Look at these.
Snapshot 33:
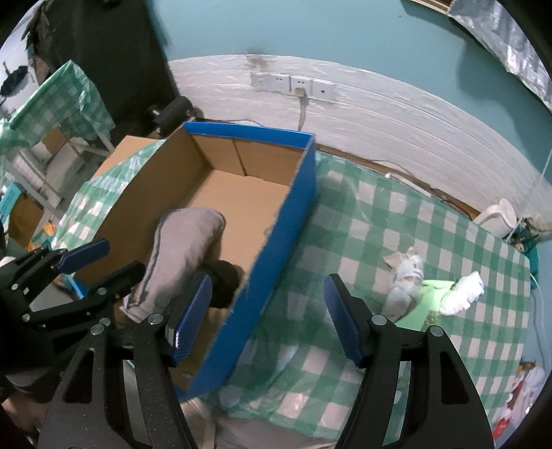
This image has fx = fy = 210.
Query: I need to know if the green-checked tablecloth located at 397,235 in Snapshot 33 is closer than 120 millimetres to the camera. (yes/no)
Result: no
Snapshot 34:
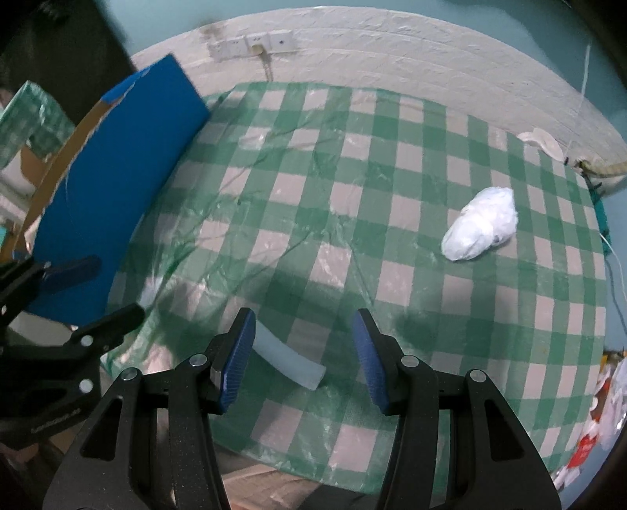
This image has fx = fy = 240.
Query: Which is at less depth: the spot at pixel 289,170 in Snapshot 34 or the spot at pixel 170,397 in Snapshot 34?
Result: spot at pixel 170,397 in Snapshot 34
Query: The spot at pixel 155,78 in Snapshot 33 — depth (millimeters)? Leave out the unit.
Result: 762
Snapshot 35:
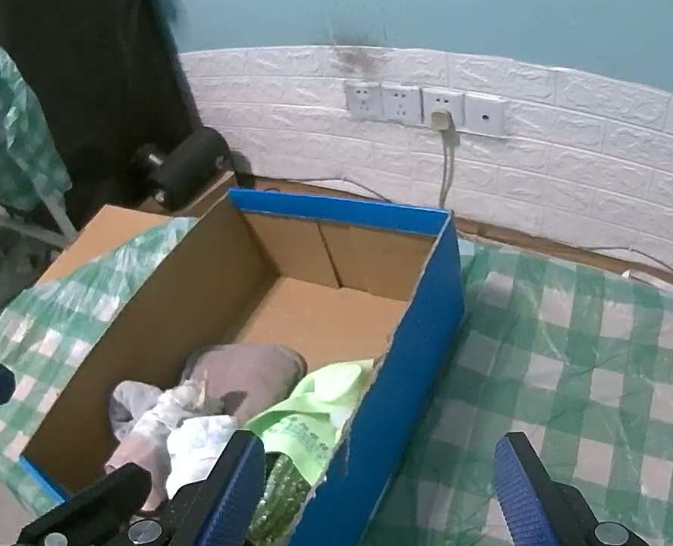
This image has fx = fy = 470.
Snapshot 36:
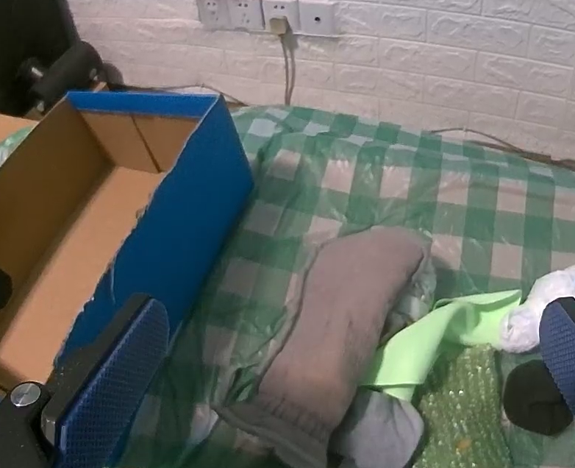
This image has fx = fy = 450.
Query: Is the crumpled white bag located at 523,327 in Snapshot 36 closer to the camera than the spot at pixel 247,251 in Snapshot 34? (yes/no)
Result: no
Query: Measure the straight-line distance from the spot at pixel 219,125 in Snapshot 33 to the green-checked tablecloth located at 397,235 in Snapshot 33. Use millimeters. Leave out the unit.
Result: 313
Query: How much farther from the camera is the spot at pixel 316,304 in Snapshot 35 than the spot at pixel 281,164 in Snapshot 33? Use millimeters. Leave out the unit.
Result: 156
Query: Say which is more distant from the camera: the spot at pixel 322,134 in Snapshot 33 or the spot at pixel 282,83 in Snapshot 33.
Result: spot at pixel 322,134 in Snapshot 33
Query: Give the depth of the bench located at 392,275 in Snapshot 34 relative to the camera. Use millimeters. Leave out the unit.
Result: 193
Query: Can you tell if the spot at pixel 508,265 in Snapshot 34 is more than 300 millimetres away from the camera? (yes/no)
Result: no
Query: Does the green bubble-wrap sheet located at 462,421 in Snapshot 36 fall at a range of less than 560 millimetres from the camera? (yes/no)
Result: yes
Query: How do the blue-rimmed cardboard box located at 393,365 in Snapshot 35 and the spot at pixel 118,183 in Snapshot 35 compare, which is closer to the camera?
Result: blue-rimmed cardboard box located at 393,365 in Snapshot 35
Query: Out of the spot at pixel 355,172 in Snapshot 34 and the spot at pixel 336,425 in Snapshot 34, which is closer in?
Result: spot at pixel 336,425 in Snapshot 34
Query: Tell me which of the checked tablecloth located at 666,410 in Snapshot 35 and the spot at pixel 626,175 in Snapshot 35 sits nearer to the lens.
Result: checked tablecloth located at 666,410 in Snapshot 35
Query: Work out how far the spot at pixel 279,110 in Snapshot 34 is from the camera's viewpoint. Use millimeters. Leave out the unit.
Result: 263
